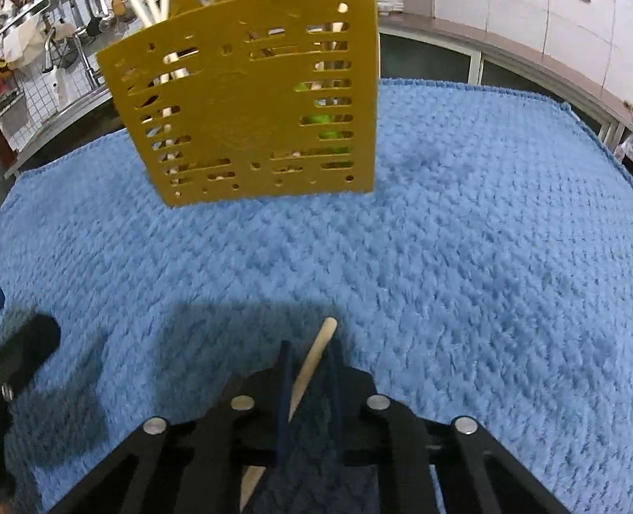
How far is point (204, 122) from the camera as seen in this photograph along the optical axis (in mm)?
142

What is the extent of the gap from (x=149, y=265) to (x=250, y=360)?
0.095 meters

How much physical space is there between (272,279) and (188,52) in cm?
13.1

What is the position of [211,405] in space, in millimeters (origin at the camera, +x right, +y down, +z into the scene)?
(-46, 65, 109)

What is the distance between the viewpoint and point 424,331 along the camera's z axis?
124 mm

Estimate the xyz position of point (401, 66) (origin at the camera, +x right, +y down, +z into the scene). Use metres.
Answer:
(0.364, -0.813, 0.993)

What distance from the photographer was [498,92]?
30.4 centimetres

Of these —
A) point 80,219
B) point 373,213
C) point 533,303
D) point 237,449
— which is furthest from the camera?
point 80,219

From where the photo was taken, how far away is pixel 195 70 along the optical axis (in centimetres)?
11.6

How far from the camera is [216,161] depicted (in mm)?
168

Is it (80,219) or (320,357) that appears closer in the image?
(320,357)

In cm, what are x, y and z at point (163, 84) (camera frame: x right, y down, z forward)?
(-8.1, -9.5, 12.0)

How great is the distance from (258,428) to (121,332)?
4.50 inches

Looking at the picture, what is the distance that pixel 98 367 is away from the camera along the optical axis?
0.120 m

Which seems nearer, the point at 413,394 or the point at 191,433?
the point at 191,433

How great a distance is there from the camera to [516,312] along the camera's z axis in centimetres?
12.5

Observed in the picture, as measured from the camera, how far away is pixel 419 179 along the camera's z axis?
189 mm

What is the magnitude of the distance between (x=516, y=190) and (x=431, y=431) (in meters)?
0.194

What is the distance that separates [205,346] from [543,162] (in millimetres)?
315

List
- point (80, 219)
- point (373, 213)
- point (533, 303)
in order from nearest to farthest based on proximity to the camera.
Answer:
point (533, 303)
point (373, 213)
point (80, 219)

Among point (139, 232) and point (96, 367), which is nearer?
point (96, 367)

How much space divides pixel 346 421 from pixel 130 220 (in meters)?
0.208

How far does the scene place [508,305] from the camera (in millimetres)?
127
